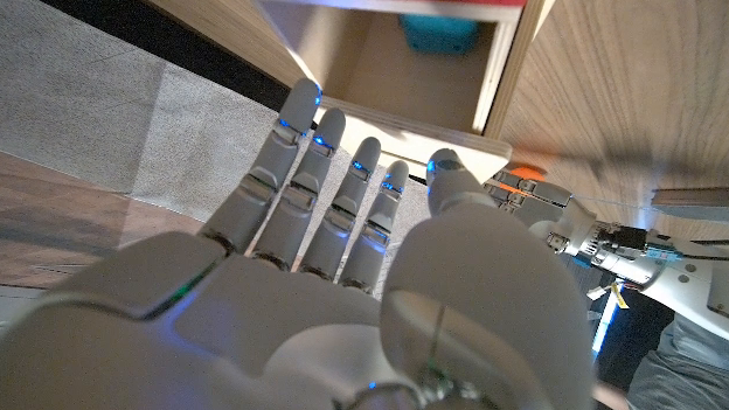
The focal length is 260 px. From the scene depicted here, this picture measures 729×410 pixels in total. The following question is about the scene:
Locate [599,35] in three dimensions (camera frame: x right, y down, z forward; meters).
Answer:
(0.166, -0.111, 0.191)

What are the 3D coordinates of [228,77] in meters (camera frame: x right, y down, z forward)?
(-0.240, -0.207, 0.452)

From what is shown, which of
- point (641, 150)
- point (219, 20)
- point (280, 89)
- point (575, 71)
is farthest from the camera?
point (280, 89)

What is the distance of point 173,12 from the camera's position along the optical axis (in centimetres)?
38.0

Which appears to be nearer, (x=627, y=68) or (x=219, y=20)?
(x=627, y=68)

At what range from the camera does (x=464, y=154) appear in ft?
0.54

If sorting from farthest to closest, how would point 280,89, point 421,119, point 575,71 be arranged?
point 280,89 > point 575,71 > point 421,119

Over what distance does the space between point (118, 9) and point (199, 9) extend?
0.404ft

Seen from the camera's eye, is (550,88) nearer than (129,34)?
Yes

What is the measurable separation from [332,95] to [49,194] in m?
0.42

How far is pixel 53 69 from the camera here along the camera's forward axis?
1.025 ft

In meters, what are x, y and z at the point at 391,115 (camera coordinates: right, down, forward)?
(0.017, -0.054, 0.168)

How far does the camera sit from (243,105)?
450 millimetres

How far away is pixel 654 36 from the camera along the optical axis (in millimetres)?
179

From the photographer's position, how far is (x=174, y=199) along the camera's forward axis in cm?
41.5

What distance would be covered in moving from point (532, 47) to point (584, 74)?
0.177 feet

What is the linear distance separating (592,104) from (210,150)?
1.686 ft

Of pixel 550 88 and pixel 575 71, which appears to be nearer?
pixel 575 71

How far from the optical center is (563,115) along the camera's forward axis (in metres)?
0.30

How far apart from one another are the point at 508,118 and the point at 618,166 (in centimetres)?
17.1

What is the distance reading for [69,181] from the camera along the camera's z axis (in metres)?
0.34

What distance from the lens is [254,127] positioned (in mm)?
467

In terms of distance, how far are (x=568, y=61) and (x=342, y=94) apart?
0.19 meters
